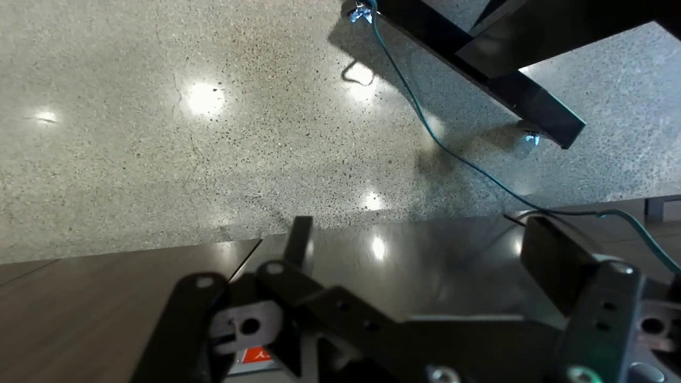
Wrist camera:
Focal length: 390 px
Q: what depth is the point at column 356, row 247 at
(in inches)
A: Roughly 31.3 in from the viewpoint.
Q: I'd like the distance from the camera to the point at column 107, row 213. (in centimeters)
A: Depth: 108.1 cm.
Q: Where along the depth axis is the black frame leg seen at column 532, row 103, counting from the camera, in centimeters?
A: The camera is 88.7 cm from the black frame leg seen at column 532, row 103.
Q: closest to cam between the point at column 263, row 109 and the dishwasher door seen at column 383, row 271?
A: The dishwasher door seen at column 383, row 271 is closest.
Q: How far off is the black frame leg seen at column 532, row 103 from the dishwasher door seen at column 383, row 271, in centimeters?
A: My estimate is 55.3 cm.
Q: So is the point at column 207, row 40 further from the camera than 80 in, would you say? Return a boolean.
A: False
